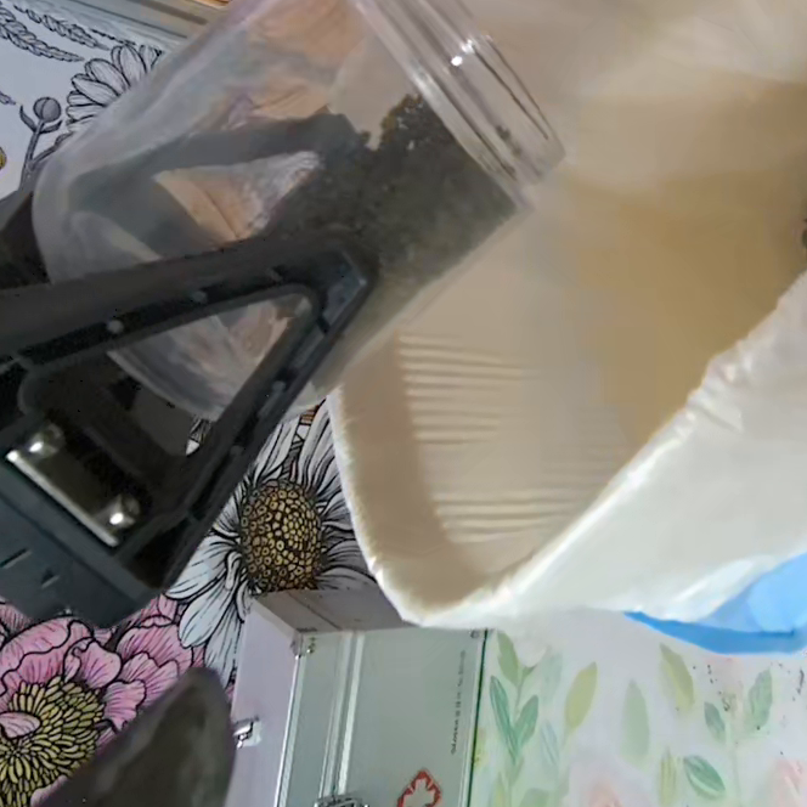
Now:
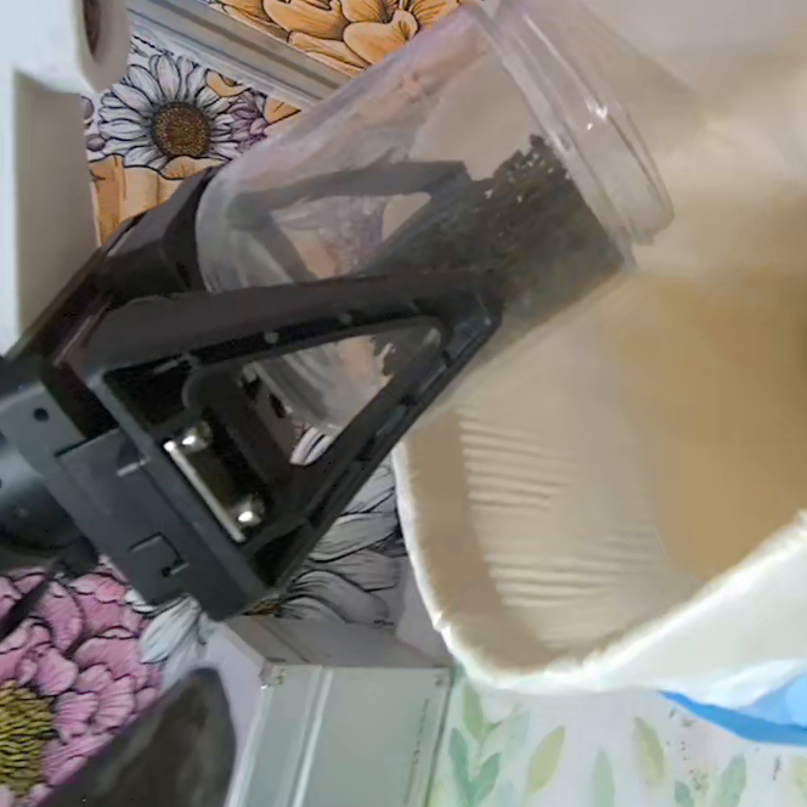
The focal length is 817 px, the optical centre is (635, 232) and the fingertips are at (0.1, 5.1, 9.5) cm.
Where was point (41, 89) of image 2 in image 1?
out of view
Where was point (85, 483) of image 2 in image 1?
out of view
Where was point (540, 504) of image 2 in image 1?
[494, 437]
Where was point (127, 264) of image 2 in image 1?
out of view
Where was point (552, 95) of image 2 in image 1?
[409, 31]
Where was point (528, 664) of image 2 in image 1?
[452, 599]
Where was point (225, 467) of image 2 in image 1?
[88, 469]
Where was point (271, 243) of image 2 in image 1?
[131, 220]
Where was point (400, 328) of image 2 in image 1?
[266, 300]
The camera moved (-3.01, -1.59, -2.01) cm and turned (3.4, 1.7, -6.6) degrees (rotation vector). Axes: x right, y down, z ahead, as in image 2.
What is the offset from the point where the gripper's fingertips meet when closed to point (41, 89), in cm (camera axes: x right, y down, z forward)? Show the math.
Match in image 1: out of view, so can't triangulate
Depth by eye: about 18.7 cm
Right of the camera: about -13.6 cm
Down from the camera: about -3.1 cm
From the fingertips = (right, down, depth) - fingertips = (-13.6, -3.1, 18.7) - (0.1, 5.1, 9.5) = (-13.7, -8.2, 9.2) cm
If I closed now, would that point be between the fingertips? no
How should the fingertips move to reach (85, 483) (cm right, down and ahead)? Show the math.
Match in image 1: out of view, so can't triangulate
Depth by eye: about 17.9 cm
Right of the camera: about -12.0 cm
Down from the camera: about 5.1 cm
From the fingertips = (right, down, depth) - fingertips = (-12.0, 5.1, 17.9) - (0.1, 5.1, 9.5) = (-12.1, 0.0, 8.4) cm
If I closed now, would that point be between the fingertips? no
